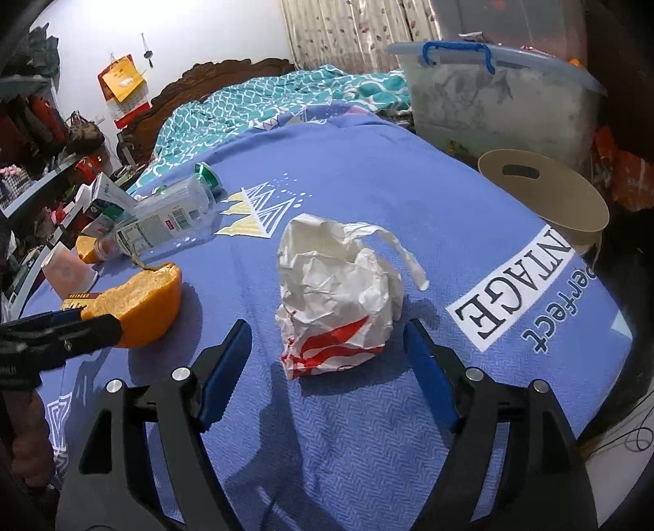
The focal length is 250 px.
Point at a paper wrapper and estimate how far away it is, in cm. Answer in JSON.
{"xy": [339, 309], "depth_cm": 9.6}
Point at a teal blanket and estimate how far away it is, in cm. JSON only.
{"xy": [189, 124], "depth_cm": 148.8}
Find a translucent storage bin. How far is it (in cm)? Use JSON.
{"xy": [478, 98], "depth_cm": 32.3}
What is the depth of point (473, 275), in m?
0.145
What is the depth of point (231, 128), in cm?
100.4
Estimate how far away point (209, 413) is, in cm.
6.2
